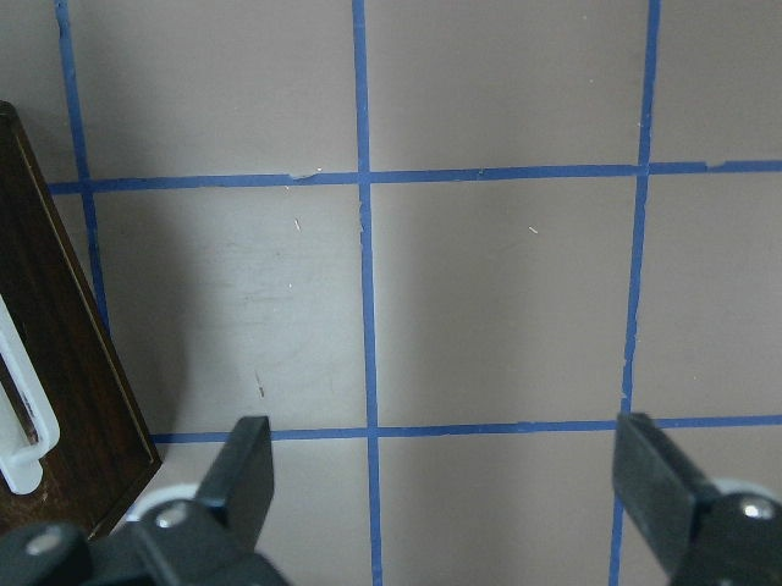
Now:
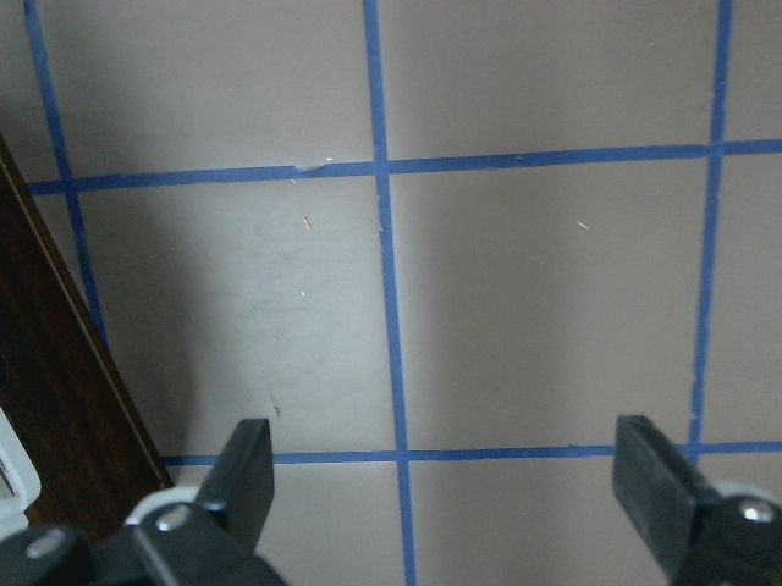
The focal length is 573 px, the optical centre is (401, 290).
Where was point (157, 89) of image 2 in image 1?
[169, 103]
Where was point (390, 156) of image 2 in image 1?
[372, 168]
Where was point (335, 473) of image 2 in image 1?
[313, 450]
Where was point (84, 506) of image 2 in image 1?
[90, 467]
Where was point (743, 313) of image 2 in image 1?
[667, 309]
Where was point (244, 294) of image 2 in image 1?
[238, 285]
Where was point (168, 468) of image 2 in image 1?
[157, 445]
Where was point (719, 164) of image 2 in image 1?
[646, 181]
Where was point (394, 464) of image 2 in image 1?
[364, 440]
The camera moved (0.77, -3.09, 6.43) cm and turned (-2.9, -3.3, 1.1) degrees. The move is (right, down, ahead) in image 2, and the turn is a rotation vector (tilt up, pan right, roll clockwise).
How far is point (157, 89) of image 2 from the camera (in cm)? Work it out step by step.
In image 1: (169, 103)
Lens distortion: small
Without the rotation = (169, 103) rotated by (2.9, 3.3, -1.1) degrees = (199, 79)
Shift in x = 199 - 157 = 42 px
Pixels from centre = 199 - 401 = -202 px
Depth = (focal length · move right - pixels from centre · move ahead) / shift = (573 · 0.77 - (-202) · 6.43) / 42 = (441.21 - (-1298.86)) / 42 = 1740.07 / 42 = 41.4 cm
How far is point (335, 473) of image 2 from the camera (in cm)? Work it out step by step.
In image 1: (313, 450)
Lens distortion: small
Without the rotation = (313, 450) rotated by (2.9, 3.3, -1.1) degrees = (350, 419)
Shift in y = 419 - 473 = -54 px
Pixels from centre = 419 - 290 = 129 px
Depth = (focal length · move down - pixels from centre · move ahead) / shift = (573 · (-3.09) - 129 · 6.43) / (-54) = (-1770.57 - 829.47) / (-54) = -2600.04 / (-54) = 48.1 cm
